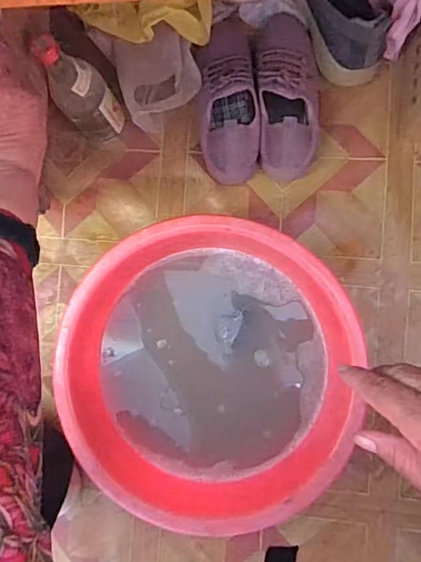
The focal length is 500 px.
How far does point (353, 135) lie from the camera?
2.363 ft

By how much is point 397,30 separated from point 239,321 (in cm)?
44.1

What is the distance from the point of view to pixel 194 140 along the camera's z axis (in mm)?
737

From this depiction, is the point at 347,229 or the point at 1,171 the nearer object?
the point at 1,171

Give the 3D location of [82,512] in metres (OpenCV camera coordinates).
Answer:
(-0.189, 0.339, 0.741)

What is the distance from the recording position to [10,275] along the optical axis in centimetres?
33.2

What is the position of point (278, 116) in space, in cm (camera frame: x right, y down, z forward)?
(9.8, -24.0, 71.4)

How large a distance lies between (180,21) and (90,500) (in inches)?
26.76

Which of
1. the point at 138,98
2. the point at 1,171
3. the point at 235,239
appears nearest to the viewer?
the point at 1,171

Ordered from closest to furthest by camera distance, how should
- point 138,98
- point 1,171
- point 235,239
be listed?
point 1,171
point 235,239
point 138,98

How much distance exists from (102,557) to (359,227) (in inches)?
23.90

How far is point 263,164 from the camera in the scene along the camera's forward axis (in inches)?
28.10

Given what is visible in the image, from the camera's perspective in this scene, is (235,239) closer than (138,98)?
Yes

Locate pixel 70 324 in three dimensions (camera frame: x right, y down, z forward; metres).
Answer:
(-0.177, 0.055, 0.625)

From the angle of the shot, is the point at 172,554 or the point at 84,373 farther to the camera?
the point at 172,554

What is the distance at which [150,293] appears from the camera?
1.130 meters

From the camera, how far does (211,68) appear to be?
0.685 meters

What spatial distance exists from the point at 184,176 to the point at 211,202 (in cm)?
5.8

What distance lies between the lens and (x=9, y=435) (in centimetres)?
26.6

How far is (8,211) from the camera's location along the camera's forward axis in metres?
0.367

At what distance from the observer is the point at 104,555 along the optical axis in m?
0.737

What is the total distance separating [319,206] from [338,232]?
48mm

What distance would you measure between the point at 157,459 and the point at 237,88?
51.6 centimetres
